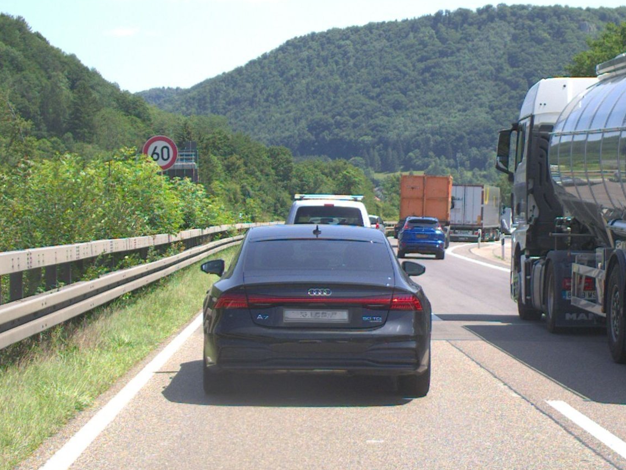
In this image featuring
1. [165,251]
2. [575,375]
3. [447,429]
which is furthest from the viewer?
[165,251]

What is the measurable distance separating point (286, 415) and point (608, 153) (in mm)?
9176

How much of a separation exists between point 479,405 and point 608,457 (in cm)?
325

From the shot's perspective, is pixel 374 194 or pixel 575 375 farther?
pixel 374 194

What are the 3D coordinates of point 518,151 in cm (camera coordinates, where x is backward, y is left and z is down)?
(-2880, -315, -127)

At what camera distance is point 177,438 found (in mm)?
12545

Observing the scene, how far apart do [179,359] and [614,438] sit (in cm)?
723

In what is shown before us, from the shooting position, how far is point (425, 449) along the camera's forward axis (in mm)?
11999

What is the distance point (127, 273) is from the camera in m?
23.2

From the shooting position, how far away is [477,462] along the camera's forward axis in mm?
11454

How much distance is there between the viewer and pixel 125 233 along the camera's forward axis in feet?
91.0

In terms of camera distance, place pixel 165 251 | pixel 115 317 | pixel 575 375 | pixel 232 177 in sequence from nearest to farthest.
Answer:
pixel 575 375 < pixel 115 317 < pixel 165 251 < pixel 232 177

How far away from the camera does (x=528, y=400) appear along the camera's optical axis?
1537 centimetres

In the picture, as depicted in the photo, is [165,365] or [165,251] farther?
[165,251]

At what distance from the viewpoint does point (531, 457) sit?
38.7 ft

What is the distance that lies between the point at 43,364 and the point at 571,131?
1119 cm

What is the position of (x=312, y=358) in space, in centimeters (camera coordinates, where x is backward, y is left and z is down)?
(-1434, 1, 93)

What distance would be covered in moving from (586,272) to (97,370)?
915cm

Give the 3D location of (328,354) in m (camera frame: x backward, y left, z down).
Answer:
(-14.32, -0.12, 0.90)

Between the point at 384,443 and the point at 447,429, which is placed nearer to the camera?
the point at 384,443

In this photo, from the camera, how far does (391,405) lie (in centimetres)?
1483

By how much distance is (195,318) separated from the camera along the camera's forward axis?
25714 millimetres

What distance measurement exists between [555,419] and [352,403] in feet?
5.95
